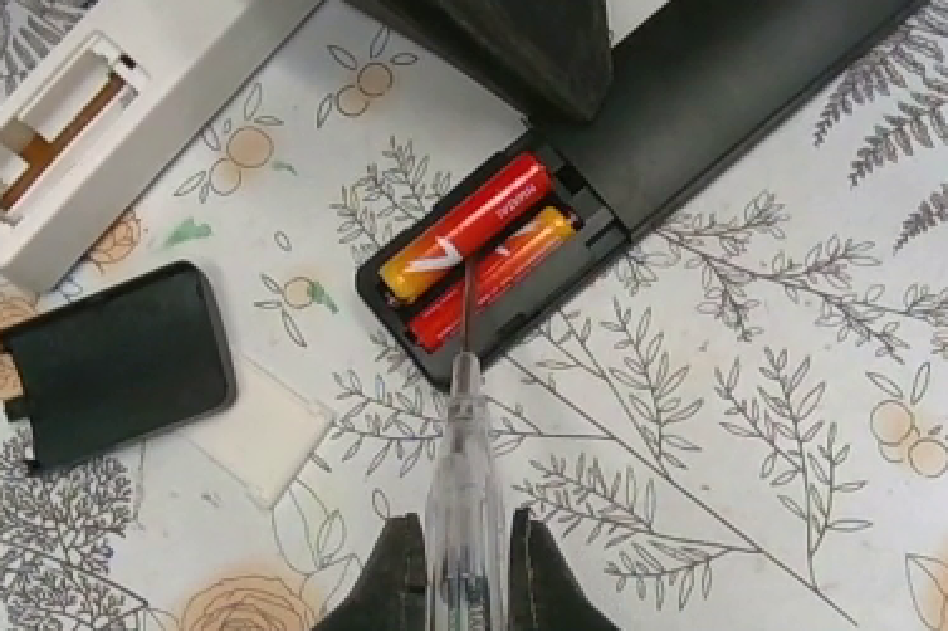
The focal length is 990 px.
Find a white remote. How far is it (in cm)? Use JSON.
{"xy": [134, 94], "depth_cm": 24.9}
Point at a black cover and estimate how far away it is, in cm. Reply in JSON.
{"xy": [116, 363], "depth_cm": 24.1}
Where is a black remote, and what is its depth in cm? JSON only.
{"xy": [763, 18], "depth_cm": 22.0}
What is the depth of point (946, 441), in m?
0.208
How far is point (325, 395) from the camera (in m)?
0.237
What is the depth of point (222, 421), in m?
0.240
